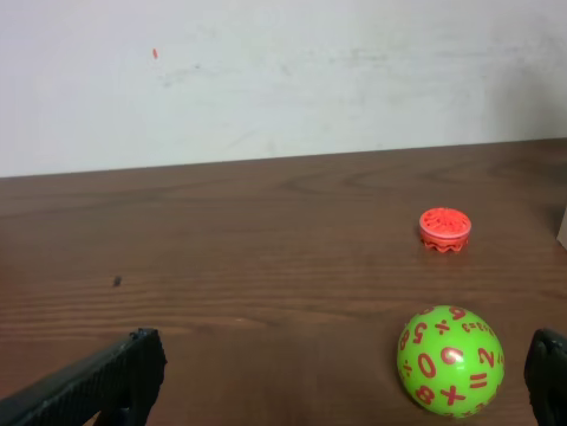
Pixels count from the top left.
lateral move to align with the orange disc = 108 millimeters right
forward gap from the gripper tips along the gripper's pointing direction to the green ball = 91 millimeters
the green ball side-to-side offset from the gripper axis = 63 millimeters right
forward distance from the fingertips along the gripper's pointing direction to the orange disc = 277 millimeters
